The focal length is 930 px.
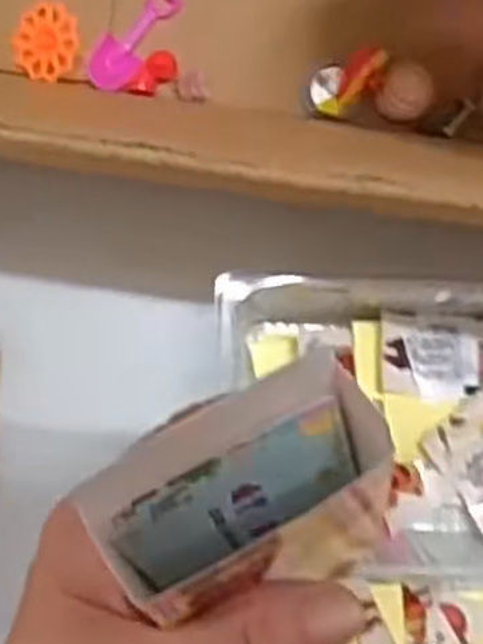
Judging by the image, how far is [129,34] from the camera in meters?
0.364

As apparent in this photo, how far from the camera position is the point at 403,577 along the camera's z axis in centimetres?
36.6

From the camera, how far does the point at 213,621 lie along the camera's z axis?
0.762 ft

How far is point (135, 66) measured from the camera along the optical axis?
0.364 meters

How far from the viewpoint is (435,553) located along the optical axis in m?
0.376

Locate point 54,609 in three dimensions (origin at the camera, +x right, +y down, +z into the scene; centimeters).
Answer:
(-4.7, 7.2, 23.4)

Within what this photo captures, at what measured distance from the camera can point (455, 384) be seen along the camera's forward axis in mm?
364

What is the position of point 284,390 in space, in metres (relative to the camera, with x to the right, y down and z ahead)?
(0.009, 0.015, 0.208)

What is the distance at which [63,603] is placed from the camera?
23.3 cm

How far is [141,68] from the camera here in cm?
36.3

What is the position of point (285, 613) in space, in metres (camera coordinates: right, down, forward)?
(0.010, 0.070, 0.232)

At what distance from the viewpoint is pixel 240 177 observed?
238mm
